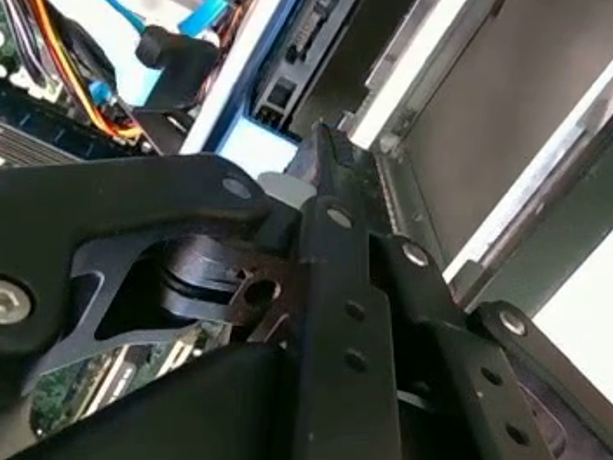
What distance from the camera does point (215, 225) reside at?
108 millimetres

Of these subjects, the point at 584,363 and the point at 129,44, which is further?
the point at 584,363

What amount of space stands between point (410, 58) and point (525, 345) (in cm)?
8.8

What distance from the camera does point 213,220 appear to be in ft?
0.35

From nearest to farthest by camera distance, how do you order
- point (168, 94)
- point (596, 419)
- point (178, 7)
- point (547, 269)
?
point (596, 419) → point (168, 94) → point (547, 269) → point (178, 7)

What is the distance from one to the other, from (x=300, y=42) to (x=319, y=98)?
15mm

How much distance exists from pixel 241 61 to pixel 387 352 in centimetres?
11.4

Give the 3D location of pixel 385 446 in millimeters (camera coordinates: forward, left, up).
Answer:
(73, -8, -23)

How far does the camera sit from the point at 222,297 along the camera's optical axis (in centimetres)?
11.2

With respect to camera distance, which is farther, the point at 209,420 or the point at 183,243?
the point at 183,243

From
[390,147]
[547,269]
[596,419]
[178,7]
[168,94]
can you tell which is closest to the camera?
[596,419]

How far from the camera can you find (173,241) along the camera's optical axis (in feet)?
0.34

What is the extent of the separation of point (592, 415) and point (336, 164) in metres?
0.07

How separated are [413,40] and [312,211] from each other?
0.247 feet

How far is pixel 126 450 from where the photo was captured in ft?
0.22

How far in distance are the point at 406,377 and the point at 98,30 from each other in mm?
81

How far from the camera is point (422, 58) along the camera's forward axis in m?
0.17

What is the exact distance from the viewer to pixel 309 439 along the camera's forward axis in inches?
2.69

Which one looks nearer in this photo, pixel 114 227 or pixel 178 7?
pixel 114 227

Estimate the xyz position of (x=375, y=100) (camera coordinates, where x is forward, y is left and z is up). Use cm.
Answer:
(18.1, -1.8, 3.4)

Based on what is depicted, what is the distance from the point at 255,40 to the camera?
0.18m

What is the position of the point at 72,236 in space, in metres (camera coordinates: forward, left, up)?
(0.084, 0.029, -0.001)

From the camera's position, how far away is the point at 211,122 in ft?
0.62
